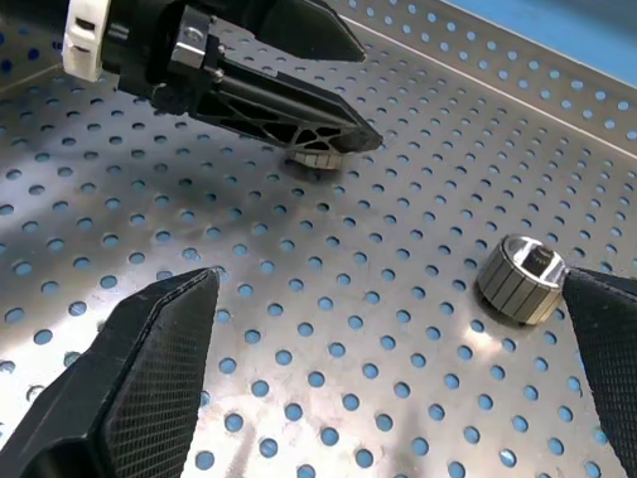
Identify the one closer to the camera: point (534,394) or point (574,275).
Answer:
point (574,275)
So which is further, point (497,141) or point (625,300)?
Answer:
point (497,141)
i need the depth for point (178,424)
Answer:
80 millimeters
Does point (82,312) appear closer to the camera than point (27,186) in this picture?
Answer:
yes
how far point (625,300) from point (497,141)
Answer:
248 millimeters
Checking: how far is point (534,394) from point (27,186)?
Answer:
240 millimeters
